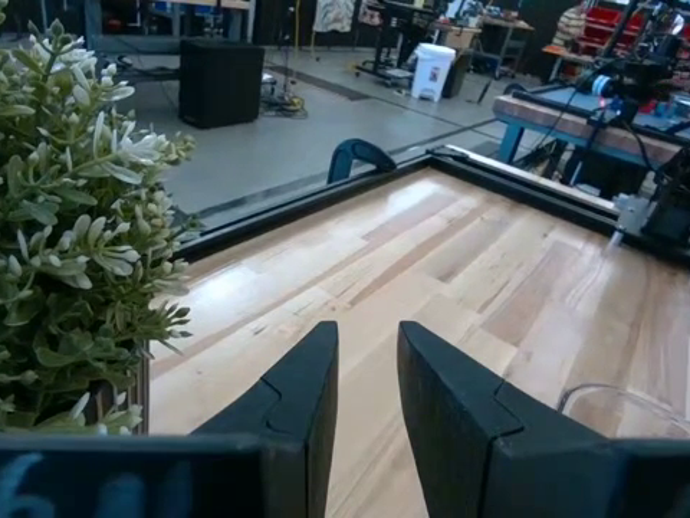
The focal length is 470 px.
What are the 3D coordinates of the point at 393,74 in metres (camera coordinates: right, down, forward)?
(0.566, -2.181, 5.526)

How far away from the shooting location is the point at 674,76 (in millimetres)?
1599

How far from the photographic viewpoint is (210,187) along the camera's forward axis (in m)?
2.60

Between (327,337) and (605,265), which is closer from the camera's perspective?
(327,337)

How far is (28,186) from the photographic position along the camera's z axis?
0.11m

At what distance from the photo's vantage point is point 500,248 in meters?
0.59

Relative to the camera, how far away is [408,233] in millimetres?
571

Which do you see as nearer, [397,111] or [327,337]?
[327,337]

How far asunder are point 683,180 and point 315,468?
2.411 feet

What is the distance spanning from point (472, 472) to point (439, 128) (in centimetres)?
481.9

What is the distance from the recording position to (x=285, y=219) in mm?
531

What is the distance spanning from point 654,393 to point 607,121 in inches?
57.73

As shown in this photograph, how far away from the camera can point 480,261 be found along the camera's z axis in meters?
0.55

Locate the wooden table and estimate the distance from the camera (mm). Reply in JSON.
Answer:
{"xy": [544, 288], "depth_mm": 519}

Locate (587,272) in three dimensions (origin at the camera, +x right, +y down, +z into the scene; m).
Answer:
(0.296, 0.017, 0.576)

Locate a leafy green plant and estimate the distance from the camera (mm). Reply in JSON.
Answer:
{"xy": [3, 230], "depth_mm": 112}

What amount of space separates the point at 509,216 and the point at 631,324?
0.792 ft

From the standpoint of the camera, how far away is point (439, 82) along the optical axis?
5.14 m

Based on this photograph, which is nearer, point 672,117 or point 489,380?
point 489,380
